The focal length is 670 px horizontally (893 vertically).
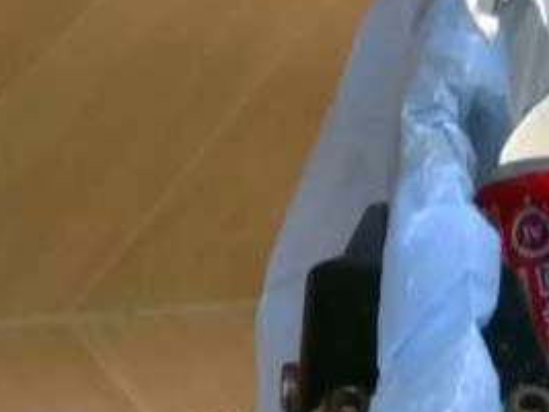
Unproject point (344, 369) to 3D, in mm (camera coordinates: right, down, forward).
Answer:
(12, 20, 108)

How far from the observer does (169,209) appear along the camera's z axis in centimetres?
51.6

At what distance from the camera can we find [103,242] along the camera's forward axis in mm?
507

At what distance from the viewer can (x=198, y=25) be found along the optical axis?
22.53 inches

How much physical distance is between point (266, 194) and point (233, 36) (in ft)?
0.37

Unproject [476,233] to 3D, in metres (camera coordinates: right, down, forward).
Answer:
(0.030, 0.003, 0.096)

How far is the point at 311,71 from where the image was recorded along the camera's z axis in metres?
0.56

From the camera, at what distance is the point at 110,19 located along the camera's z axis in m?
0.57

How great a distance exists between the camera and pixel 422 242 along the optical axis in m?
0.10

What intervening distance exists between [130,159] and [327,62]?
0.557 feet

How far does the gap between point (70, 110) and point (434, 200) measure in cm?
48.5

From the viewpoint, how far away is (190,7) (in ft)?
1.90

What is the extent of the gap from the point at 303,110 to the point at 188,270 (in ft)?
0.45

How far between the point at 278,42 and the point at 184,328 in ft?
0.65

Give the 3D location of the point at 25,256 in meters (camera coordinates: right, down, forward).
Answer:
(-0.176, 0.028, 0.503)

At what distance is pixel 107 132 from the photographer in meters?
0.54

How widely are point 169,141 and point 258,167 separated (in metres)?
0.07

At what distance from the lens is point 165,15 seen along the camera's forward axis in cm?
57.5
